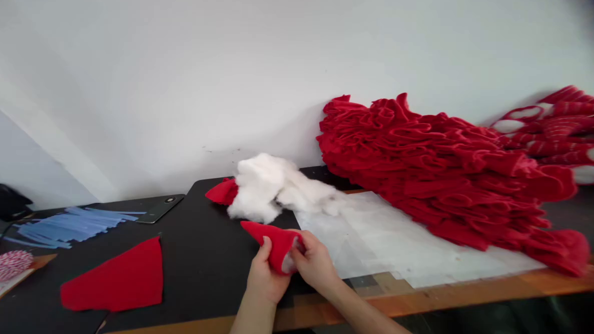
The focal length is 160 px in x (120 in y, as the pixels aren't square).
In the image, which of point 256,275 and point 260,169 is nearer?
point 256,275

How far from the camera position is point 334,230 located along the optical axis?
1.390 ft

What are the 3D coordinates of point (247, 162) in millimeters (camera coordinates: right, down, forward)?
(-142, -15, 431)

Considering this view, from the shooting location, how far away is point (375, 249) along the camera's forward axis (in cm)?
38.0

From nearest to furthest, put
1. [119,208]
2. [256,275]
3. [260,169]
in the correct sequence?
1. [256,275]
2. [260,169]
3. [119,208]

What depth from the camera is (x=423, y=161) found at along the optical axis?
390mm

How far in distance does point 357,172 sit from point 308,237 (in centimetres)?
35.2

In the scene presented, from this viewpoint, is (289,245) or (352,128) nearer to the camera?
(289,245)

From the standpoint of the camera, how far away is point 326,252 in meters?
0.283

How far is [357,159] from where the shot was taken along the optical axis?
1.690 feet

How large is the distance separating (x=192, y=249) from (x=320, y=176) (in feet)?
1.905

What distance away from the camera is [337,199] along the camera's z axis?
0.506 metres

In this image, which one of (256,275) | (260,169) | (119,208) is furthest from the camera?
(119,208)

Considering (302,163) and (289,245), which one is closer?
(289,245)

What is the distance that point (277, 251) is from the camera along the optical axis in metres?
0.268

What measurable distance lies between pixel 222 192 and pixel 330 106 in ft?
1.828

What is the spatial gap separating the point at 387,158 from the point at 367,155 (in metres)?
0.044

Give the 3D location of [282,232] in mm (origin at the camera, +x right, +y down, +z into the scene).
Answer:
(-28, 160, 289)

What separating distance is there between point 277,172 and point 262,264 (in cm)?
26.4

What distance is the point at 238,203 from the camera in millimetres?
423

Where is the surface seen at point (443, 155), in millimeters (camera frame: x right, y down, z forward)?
(292, -30, 398)

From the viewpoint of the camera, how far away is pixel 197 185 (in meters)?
0.611

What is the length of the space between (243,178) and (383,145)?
367 millimetres
